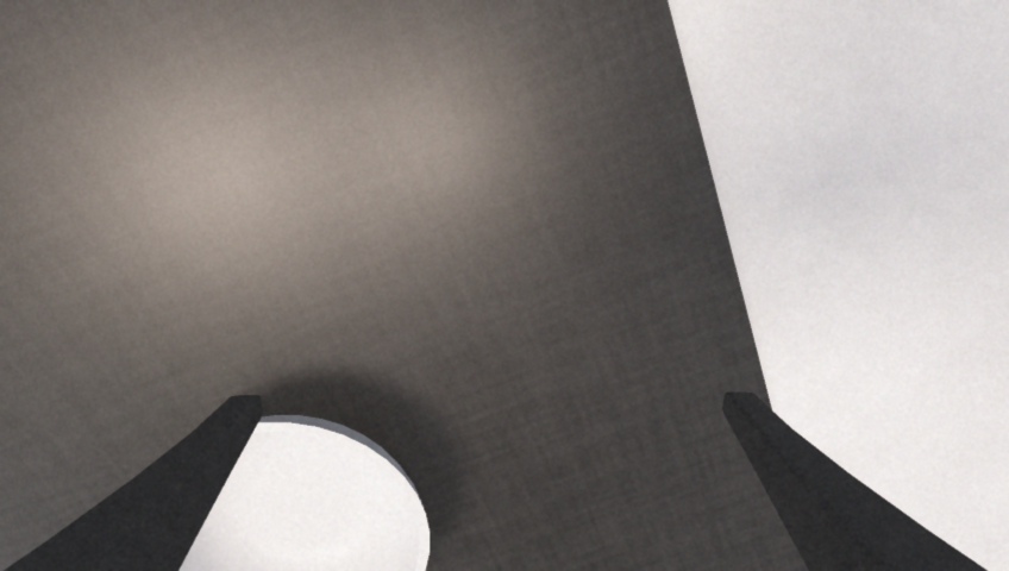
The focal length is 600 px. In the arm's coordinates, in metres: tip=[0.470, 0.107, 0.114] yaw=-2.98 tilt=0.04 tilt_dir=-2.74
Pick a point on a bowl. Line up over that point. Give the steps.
Bowl: at (313, 506)
Going straight down, the gripper lands at: (483, 275)
Offset right in the picture ≈ -0.058 m
Offset up in the picture ≈ -0.080 m
Picture right, in the arm's axes = (cos(yaw), sin(yaw)) = (cos(-2.98), sin(-2.98)) = (-0.987, -0.161)
Picture up, in the arm's axes = (-sin(yaw), cos(yaw)) = (0.161, -0.987)
Move = offset right * picture right + offset up * picture up = -0.058 * (-0.987, -0.161) + (-0.080) * (0.161, -0.987) = (0.044, 0.088) m
Goal = tip + move = (0.470, 0.107) + (0.044, 0.088) = (0.514, 0.195) m
Length of the move = sqrt(0.044^2 + 0.088^2) = 0.098 m
Already lined up (within 0.02 m)? 0.098 >= 0.02, so no
